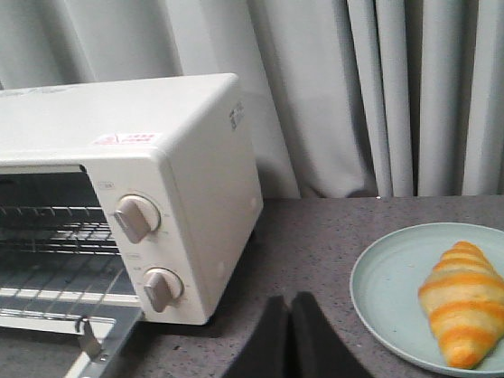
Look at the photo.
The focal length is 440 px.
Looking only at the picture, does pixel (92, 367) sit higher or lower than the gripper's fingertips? In the picture, pixel (92, 367) appears lower than the gripper's fingertips.
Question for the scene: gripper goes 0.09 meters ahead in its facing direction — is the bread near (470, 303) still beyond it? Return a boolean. true
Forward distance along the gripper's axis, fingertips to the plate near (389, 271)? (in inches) The plate near (389, 271) is 12.5 inches ahead.
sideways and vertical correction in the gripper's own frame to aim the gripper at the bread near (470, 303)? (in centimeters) To line the gripper up with the bread near (470, 303) in its own frame, it should move 15.1 centimeters to the right and 13.4 centimeters down.
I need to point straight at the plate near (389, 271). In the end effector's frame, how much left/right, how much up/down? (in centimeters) Move the gripper 10.8 centimeters to the right and 15.9 centimeters down.
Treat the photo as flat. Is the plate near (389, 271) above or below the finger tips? The plate near (389, 271) appears above the finger tips in the photo.
